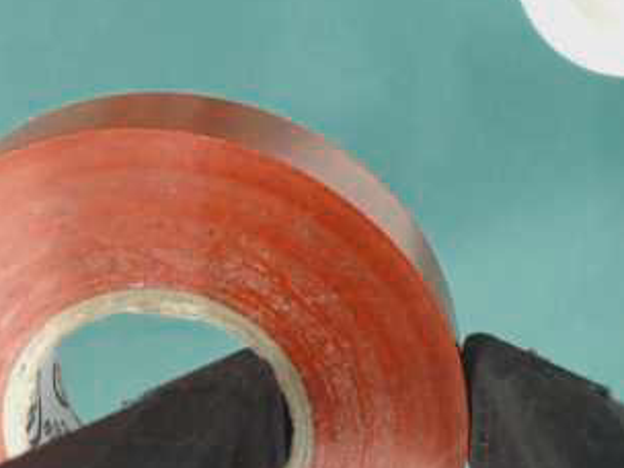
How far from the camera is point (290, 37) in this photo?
36.6 cm

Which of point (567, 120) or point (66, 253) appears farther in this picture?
point (567, 120)

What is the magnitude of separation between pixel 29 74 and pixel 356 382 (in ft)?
0.783

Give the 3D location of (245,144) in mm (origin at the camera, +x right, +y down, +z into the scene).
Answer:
(-7, -9, 136)

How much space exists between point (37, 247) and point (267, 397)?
2.9 centimetres

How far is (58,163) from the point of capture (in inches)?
5.36

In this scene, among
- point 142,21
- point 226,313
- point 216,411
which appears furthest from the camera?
point 142,21

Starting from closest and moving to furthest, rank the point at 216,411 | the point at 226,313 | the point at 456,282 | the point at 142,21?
the point at 216,411 → the point at 226,313 → the point at 142,21 → the point at 456,282

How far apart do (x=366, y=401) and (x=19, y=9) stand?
23.8 cm

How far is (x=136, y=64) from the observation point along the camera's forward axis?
1.198 feet

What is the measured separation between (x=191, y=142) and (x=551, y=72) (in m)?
0.255

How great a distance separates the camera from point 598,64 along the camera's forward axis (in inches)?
12.99

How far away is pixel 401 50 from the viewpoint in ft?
1.214

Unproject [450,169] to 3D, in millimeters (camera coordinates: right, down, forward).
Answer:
(40, -18, 382)

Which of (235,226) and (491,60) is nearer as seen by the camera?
(235,226)

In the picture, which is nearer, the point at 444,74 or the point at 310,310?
the point at 310,310

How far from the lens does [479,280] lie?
0.394 meters

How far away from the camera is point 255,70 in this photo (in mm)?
368

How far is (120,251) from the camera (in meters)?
0.141

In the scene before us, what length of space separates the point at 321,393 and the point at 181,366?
0.250 meters

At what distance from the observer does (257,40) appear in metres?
0.366

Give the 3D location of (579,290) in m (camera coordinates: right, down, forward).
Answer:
(0.080, 0.017, 0.397)
